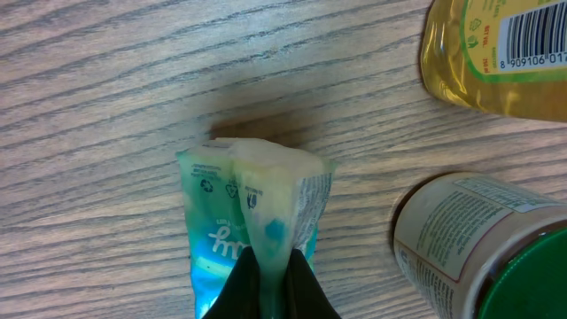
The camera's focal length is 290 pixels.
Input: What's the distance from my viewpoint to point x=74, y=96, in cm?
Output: 12.4
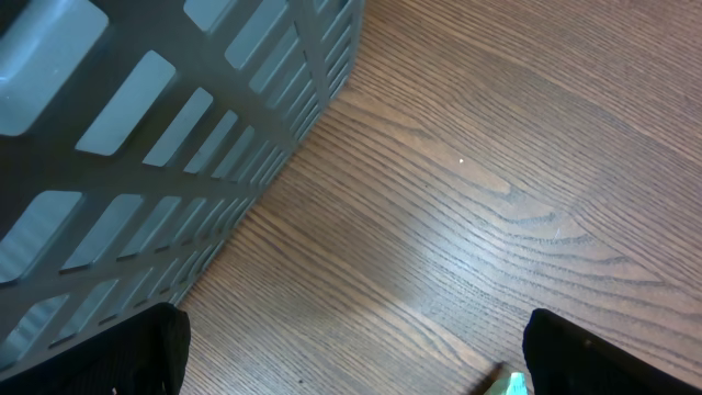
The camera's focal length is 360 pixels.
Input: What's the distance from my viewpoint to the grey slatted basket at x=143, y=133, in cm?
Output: 10.3
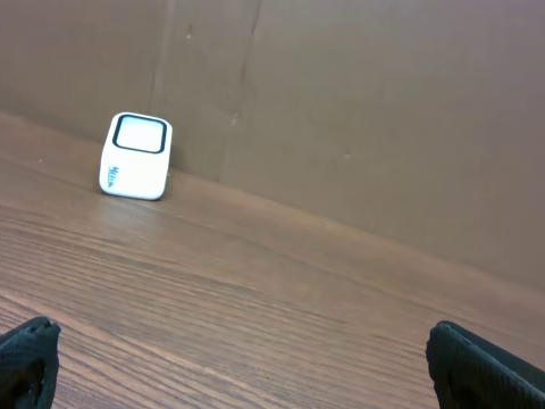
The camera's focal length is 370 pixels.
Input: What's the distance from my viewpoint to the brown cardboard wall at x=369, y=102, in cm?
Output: 56.3
